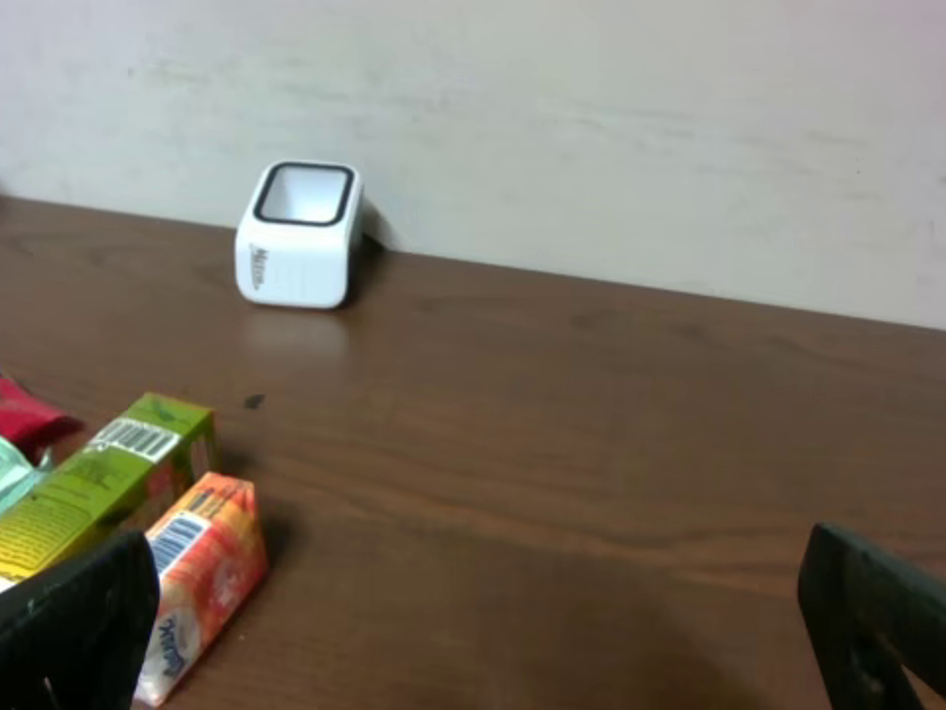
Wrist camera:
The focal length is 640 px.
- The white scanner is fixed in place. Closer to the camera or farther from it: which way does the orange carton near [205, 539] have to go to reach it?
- Farther.
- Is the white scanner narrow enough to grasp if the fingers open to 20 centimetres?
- Yes.
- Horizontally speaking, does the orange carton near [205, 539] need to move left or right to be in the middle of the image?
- Right.
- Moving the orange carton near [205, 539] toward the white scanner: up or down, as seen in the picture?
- Up.
